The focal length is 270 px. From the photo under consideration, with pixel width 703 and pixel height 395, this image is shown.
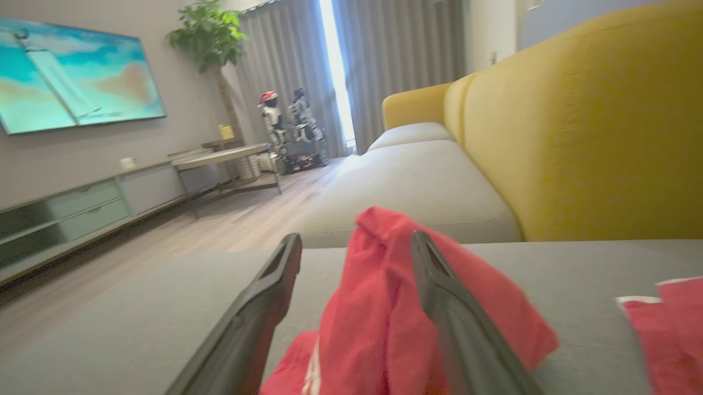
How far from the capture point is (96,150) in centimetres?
206.5

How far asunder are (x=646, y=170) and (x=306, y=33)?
155.10 inches

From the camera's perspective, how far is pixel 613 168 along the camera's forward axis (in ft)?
1.389

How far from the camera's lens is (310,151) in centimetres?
348.1

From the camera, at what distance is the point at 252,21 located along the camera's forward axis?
11.543 ft

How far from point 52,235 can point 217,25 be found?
2.577 m

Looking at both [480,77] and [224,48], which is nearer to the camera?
[480,77]

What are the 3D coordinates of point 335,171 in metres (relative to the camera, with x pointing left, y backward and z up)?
(0.186, -3.008, 0.537)

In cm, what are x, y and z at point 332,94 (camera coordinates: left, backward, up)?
(26.0, -361.1, 168.5)

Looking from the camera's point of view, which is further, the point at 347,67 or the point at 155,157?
the point at 347,67

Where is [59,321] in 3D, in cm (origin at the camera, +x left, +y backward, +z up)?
(129.1, -112.6, -45.0)

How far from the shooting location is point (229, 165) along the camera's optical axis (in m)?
3.047

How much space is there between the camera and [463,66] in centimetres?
314.6

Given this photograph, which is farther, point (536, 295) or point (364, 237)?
point (536, 295)

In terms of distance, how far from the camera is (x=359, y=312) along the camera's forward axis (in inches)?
6.90

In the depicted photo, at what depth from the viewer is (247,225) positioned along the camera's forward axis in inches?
72.64

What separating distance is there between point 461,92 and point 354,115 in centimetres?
236.1

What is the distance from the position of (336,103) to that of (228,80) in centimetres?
146.7

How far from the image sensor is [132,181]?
2.029 meters

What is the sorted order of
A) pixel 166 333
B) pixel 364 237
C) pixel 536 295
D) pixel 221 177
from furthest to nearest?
pixel 221 177 → pixel 166 333 → pixel 536 295 → pixel 364 237

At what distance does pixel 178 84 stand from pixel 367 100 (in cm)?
218.9

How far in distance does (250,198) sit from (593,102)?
251.4cm

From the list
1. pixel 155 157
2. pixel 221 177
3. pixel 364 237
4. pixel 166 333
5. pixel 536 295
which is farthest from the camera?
pixel 221 177
